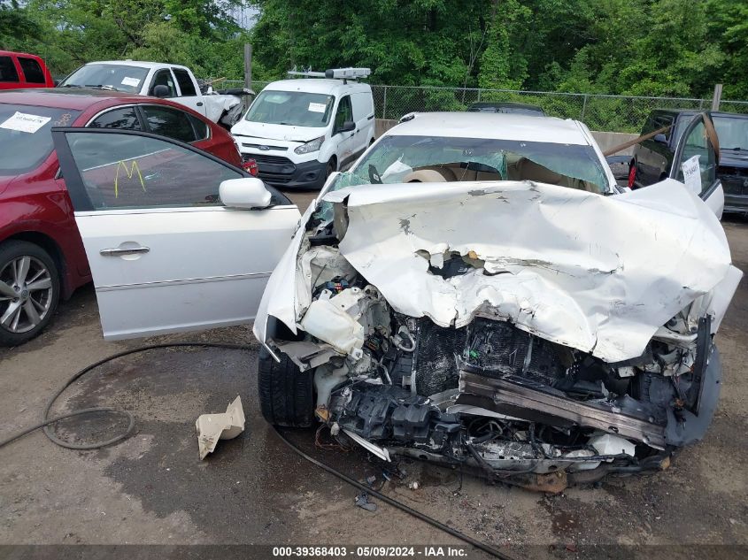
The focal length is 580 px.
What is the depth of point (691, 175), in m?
4.836
